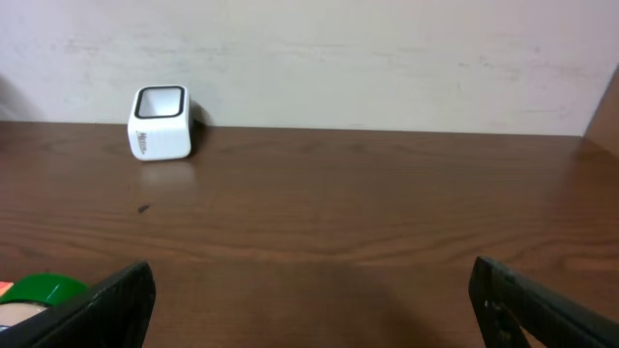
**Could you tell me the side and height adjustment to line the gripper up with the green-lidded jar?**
left by 6.9 inches, down by 3.4 inches

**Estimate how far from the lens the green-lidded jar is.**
8.2 inches

